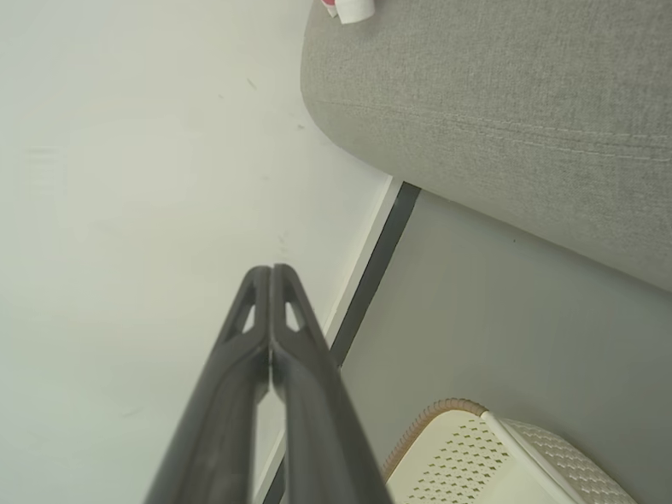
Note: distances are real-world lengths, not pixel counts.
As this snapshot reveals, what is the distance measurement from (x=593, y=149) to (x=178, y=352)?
0.656 meters

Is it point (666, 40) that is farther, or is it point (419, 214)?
point (419, 214)

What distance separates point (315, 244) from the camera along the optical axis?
2.349 feet

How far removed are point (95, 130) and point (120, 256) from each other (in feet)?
0.595

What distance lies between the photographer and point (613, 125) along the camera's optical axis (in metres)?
0.177

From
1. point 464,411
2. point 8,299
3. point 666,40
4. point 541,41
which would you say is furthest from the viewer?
point 8,299

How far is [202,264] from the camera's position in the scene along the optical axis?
0.648 m

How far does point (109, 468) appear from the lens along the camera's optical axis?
70.1 cm

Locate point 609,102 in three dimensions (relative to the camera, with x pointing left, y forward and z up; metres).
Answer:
(-0.106, 0.176, 0.058)

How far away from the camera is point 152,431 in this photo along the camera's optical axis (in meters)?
0.712

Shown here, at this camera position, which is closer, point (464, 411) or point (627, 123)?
point (627, 123)

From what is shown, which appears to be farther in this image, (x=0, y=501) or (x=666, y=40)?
(x=0, y=501)

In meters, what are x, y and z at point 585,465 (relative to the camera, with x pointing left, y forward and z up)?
(-0.244, 0.425, -0.210)

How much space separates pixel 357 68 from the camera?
0.339m

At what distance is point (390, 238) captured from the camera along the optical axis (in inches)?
29.91

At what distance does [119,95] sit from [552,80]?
51.9cm

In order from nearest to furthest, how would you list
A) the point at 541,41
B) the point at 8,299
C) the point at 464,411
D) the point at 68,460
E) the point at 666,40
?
the point at 666,40
the point at 541,41
the point at 464,411
the point at 8,299
the point at 68,460

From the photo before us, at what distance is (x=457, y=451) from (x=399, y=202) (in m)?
0.407

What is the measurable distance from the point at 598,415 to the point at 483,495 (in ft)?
0.572

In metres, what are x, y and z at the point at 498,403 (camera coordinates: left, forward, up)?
(-0.198, 0.532, -0.187)

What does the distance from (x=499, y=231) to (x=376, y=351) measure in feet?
0.934

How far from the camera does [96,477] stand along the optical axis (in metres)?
0.697

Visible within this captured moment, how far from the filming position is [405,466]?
0.486 meters
